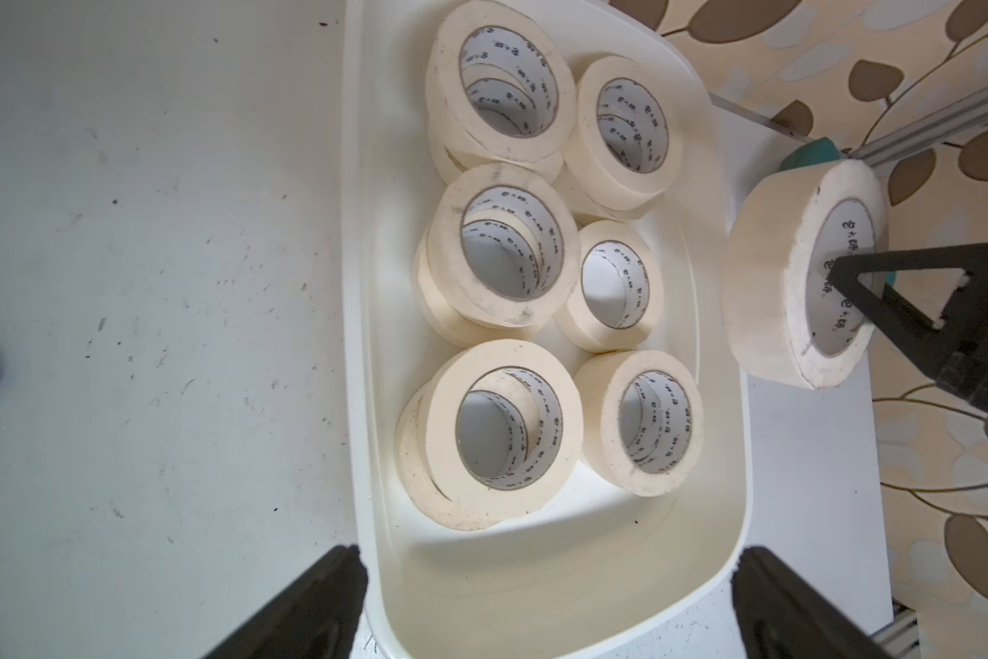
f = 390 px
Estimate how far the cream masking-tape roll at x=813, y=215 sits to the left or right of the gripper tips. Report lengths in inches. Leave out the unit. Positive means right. 5.4
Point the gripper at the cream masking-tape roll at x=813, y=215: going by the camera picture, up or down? up
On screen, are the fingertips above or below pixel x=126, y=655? Above.
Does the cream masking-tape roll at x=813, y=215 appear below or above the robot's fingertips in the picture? Above.
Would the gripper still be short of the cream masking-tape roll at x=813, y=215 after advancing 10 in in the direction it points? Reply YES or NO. NO.
